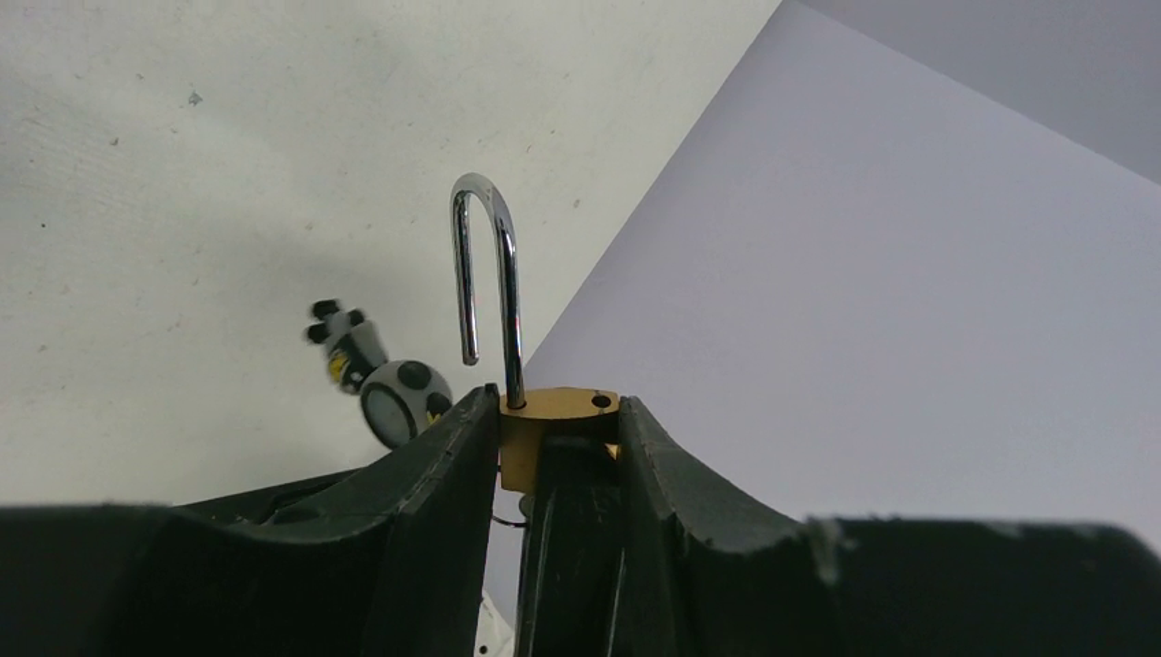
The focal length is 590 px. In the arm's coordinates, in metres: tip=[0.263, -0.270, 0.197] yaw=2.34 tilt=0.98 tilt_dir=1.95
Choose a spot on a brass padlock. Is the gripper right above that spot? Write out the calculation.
Brass padlock: pixel (559, 408)
Where the gripper would land: (556, 403)
Error right in the picture ≈ -0.001 m
Error up in the picture ≈ 0.001 m
Picture right, in the arm's axes = (cos(yaw), sin(yaw)) = (cos(2.34), sin(2.34)) = (-0.696, 0.718)
Picture up, in the arm's axes = (-sin(yaw), cos(yaw)) = (-0.718, -0.696)
Move = error right × picture right + error up × picture up = -0.001 × (-0.696, 0.718) + 0.001 × (-0.718, -0.696) = (0.000, -0.001) m
New position = tip + move = (0.263, -0.270) + (0.000, -0.001) = (0.263, -0.271) m
Distance to move = √(0.000² + (-0.001)²) = 0.001 m
Lined up (within 0.02 m)? 0.001 < 0.02, so yes
